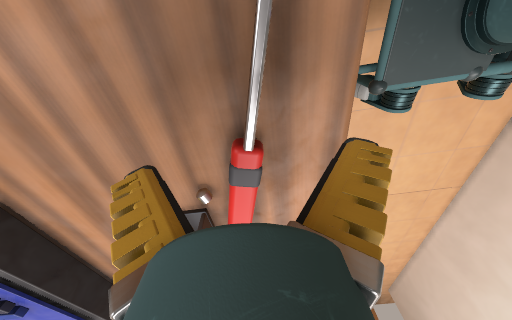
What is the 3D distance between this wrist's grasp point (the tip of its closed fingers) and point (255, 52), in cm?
8.0

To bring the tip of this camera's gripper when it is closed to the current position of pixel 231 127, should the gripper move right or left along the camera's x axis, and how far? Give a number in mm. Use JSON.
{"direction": "left", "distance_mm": 20}

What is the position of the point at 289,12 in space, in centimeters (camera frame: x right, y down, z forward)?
(2.4, -10.6, 12.8)

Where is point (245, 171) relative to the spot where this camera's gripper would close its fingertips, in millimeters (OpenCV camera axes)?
(-6, 4, 58)

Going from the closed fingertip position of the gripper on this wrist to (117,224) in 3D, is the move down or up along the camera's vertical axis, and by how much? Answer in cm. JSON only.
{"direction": "down", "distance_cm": 1.9}

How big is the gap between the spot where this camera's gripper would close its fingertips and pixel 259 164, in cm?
5.8

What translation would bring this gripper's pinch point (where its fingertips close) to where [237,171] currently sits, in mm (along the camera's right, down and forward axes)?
(-14, 4, 58)

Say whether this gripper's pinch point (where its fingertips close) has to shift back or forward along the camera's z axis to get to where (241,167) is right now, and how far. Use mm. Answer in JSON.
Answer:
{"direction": "forward", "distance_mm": 56}

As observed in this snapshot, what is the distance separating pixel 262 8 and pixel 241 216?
7.66 inches

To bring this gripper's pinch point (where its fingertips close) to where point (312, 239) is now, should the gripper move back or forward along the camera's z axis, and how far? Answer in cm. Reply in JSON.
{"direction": "back", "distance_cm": 7.2}

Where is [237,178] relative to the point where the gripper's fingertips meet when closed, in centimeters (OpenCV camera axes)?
(-1.5, 1.1, 6.3)

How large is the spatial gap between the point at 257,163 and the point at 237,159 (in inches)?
0.77

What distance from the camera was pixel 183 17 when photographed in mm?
128

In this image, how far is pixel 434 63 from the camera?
35.3cm

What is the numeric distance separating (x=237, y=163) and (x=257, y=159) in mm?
20

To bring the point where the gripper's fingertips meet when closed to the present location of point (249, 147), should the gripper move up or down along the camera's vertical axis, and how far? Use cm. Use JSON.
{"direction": "up", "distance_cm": 1.9}

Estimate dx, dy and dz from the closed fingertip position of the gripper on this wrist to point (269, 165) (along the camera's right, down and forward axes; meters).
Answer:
(0.019, -0.001, 0.089)

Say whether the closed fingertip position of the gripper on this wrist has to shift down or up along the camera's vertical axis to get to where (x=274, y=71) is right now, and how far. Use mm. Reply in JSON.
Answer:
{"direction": "up", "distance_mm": 81}

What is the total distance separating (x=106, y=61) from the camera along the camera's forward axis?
0.142 m

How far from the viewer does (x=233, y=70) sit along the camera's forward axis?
14.9 cm
